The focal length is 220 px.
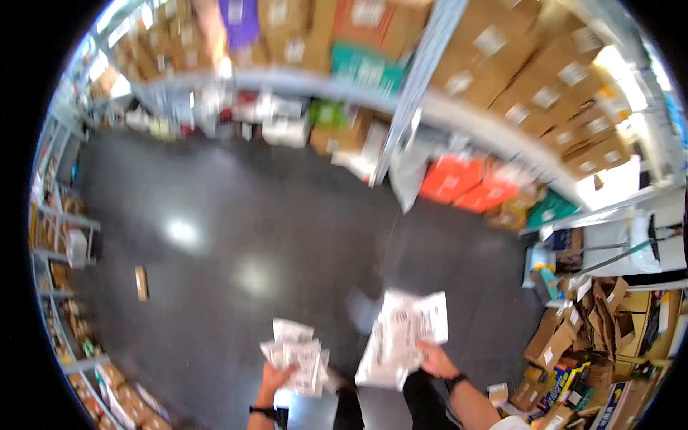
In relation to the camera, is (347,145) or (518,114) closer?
(518,114)

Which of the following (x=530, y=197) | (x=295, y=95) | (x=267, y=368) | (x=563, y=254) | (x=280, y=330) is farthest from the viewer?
(x=563, y=254)

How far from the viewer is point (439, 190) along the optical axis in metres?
1.01

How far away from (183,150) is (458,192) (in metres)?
1.78

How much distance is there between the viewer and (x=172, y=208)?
1176 millimetres

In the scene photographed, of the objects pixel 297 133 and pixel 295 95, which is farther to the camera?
pixel 297 133

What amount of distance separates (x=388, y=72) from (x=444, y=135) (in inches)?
12.00

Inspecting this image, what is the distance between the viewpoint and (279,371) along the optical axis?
1.485 ft

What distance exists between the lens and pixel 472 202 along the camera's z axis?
1023 millimetres

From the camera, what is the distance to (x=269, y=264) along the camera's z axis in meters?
1.04

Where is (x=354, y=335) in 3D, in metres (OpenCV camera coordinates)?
(-0.058, 0.547, 0.991)

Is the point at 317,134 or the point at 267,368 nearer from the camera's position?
the point at 267,368

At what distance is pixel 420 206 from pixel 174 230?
1695 millimetres

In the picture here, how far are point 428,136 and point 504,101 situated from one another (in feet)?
0.95

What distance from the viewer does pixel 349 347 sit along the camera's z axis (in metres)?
0.98

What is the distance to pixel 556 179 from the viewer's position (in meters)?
0.58

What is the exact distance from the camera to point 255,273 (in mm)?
1023

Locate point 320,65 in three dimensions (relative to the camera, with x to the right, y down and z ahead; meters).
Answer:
(-0.122, -0.420, 0.461)

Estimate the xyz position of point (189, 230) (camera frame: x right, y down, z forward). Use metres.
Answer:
(-1.176, 0.041, 1.120)

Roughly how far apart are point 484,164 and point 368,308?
83.4 cm

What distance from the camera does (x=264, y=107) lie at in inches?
33.01

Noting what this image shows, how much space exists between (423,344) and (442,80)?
2.294 feet

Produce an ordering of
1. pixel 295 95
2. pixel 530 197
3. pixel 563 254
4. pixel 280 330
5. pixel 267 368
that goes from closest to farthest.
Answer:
1. pixel 267 368
2. pixel 280 330
3. pixel 295 95
4. pixel 530 197
5. pixel 563 254
